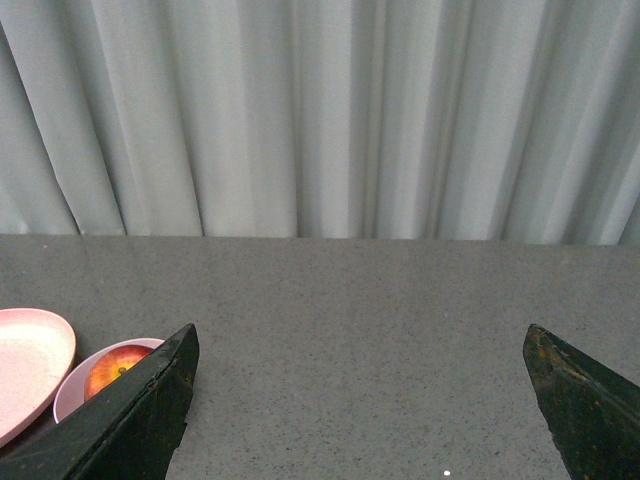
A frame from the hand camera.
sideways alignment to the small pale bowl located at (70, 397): Left 25.4 centimetres.
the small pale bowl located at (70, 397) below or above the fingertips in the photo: Below.
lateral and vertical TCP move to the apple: Left 20.3 centimetres, down 22.2 centimetres.
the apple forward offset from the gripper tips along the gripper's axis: 20.6 centimetres.
